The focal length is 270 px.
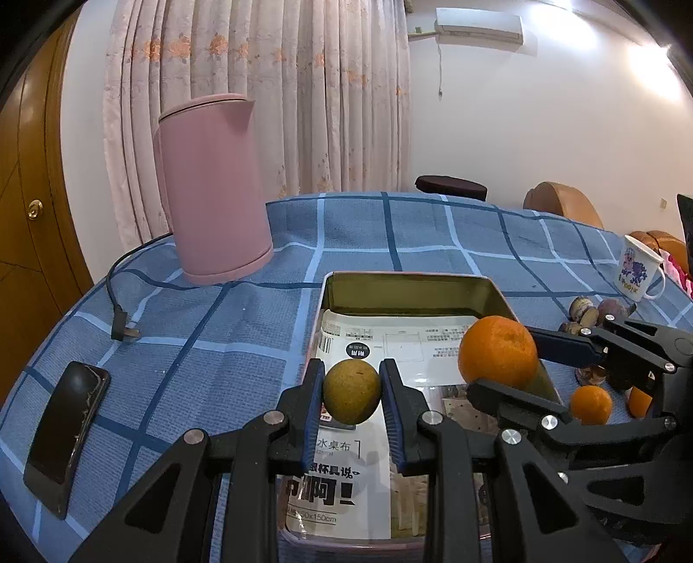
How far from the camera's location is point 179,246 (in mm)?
284

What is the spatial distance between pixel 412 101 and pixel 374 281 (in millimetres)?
2669

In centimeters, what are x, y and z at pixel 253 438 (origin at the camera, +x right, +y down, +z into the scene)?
(-2.8, 4.1, 6.7)

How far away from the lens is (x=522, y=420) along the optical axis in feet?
0.276

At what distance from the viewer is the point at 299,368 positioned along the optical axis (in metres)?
0.194

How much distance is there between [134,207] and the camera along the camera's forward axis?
1.909 ft

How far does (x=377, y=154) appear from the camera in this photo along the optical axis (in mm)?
1893

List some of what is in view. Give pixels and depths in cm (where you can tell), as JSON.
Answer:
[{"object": "small greenish-brown fruit", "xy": [352, 392], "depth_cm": 10.0}, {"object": "phone", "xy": [65, 433]}, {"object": "bench", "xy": [217, 347], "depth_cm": 20.9}, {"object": "mug", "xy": [637, 271]}, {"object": "smaller orange", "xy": [590, 404]}, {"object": "pink kettle", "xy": [212, 191], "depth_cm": 25.2}]

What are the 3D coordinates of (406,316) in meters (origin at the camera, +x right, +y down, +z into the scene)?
(0.053, 0.017, 0.245)

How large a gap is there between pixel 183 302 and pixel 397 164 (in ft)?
7.588

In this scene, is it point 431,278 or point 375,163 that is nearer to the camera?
point 431,278

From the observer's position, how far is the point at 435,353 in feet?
0.676

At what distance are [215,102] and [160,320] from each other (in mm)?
242

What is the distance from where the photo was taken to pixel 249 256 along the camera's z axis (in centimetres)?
31.3

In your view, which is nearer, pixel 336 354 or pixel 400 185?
pixel 336 354

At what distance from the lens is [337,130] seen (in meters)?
1.313

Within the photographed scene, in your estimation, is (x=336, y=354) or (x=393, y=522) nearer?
(x=393, y=522)

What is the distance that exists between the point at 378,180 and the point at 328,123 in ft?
2.663
